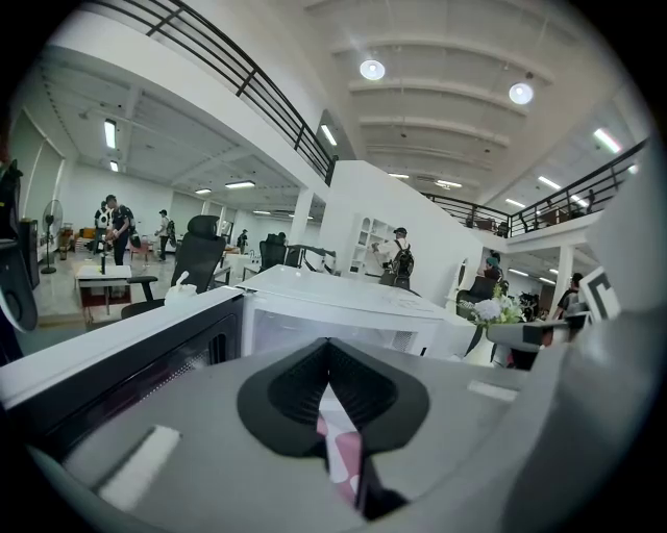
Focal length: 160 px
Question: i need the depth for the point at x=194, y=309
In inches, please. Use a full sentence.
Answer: The camera's distance to the point at x=194, y=309 comes out to 4.3in.

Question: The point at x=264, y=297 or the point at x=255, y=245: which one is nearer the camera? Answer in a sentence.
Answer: Between the point at x=255, y=245 and the point at x=264, y=297, the nearer to the camera turns out to be the point at x=264, y=297.

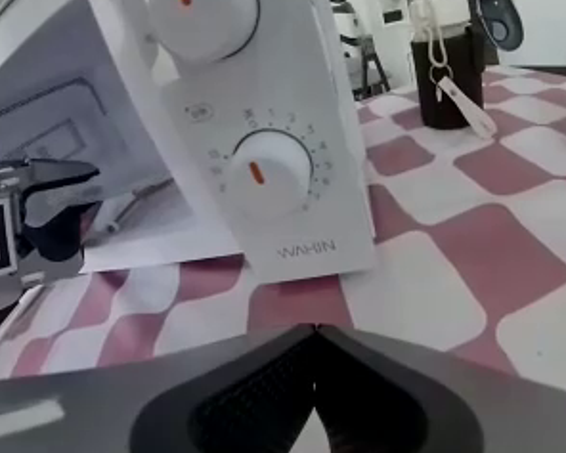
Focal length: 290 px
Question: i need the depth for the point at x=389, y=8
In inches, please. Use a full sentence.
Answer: The camera's distance to the point at x=389, y=8 comes out to 75.2in.

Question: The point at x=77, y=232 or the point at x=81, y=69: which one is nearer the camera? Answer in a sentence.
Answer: Between the point at x=81, y=69 and the point at x=77, y=232, the nearer to the camera turns out to be the point at x=77, y=232.

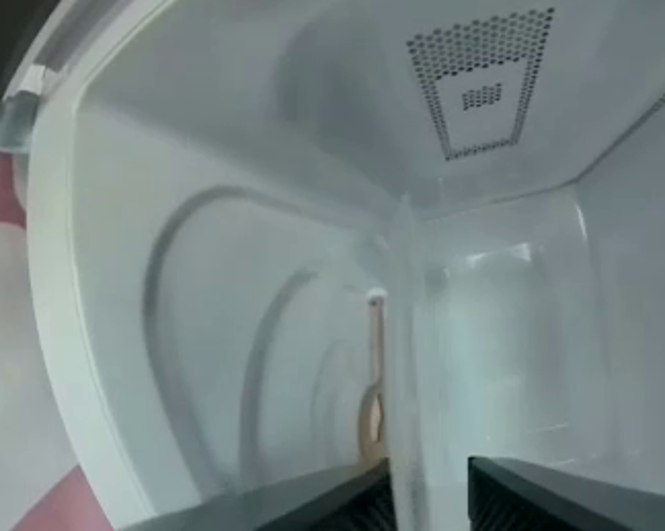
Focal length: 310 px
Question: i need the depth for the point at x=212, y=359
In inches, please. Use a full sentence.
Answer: The camera's distance to the point at x=212, y=359 comes out to 3.4in.

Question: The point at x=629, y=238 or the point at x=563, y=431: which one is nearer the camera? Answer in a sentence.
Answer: Between the point at x=563, y=431 and the point at x=629, y=238, the nearer to the camera turns out to be the point at x=629, y=238.

